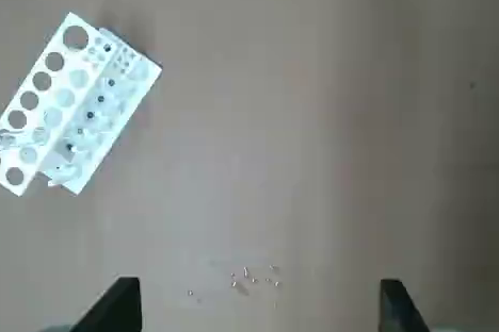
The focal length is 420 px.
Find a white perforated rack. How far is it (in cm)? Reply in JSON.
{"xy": [86, 84], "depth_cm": 48.0}
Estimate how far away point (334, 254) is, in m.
0.599
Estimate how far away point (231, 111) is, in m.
0.578
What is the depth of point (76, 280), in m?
0.607
